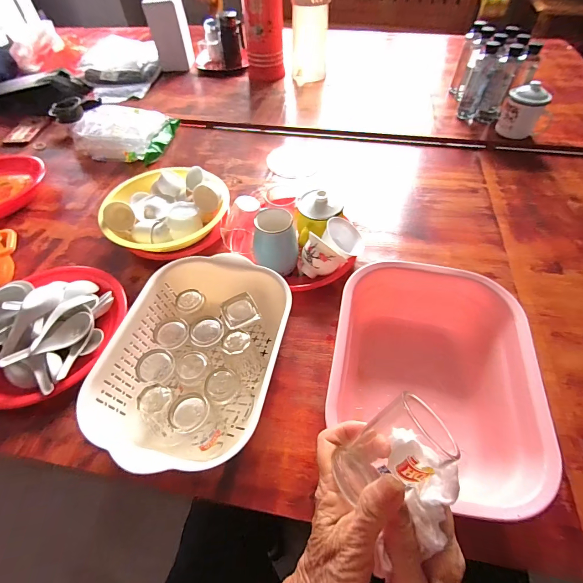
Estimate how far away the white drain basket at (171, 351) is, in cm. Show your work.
Opposite edges: (258, 265), (128, 471)
Physical size ≈ 35.3 cm
Size in pixels = √((258 − 128)² + (471 − 265)²) = 244 px
Focal length ≈ 320 px
Distance = focal length × physical size / size in pixels = 320 × 35.3 / 244 = 46.3 cm
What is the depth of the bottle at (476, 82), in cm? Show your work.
Opposite edges: (494, 41), (462, 121)
Physical size ≈ 23.9 cm
Size in pixels = √((494 − 462)² + (121 − 41)²) = 86 px
Distance = focal length × physical size / size in pixels = 320 × 23.9 / 86 = 88.9 cm
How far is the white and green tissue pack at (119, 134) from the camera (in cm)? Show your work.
Opposite edges: (71, 129), (172, 139)
Physical size ≈ 28.2 cm
Size in pixels = √((172 − 71)² + (139 − 129)²) = 101 px
Distance = focal length × physical size / size in pixels = 320 × 28.2 / 101 = 89.3 cm
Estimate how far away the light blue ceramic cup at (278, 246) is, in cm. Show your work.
Opposite edges: (280, 208), (280, 275)
Physical size ≈ 12.1 cm
Size in pixels = 275 − 208 = 67 px
Distance = focal length × physical size / size in pixels = 320 × 12.1 / 67 = 57.8 cm
